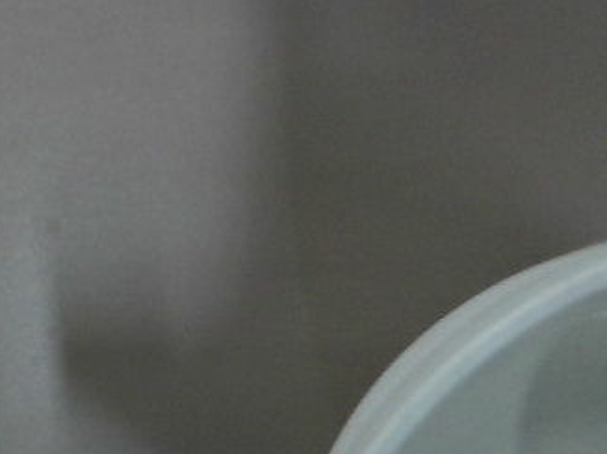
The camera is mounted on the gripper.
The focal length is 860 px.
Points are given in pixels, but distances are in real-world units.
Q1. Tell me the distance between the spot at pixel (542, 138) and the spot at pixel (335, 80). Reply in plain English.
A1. They're about 46 mm apart.

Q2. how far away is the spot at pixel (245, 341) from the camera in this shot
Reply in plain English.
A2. Depth: 187 mm.

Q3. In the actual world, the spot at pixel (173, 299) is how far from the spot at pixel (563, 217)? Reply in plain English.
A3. roughly 86 mm

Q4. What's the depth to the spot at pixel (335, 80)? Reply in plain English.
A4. Somewhere near 183 mm.

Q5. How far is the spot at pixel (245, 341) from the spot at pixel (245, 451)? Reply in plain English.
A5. They're about 25 mm apart.

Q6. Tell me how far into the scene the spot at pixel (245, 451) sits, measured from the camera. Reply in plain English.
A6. 190 mm or so.

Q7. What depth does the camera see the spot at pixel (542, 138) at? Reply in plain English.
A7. Depth: 191 mm.

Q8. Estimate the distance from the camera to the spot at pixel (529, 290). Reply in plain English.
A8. It's about 183 mm away.

